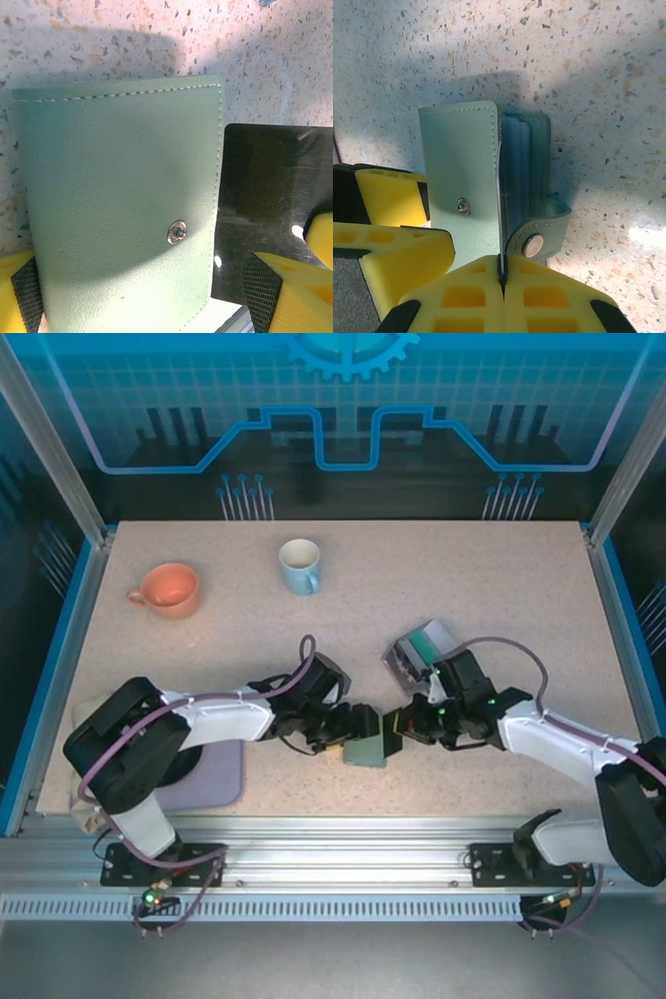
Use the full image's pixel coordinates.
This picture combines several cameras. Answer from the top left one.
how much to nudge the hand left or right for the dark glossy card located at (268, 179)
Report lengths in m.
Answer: 0.046 to the right
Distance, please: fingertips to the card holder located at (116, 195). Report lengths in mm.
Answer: 31
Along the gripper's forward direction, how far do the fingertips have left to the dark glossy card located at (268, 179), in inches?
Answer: 0.9
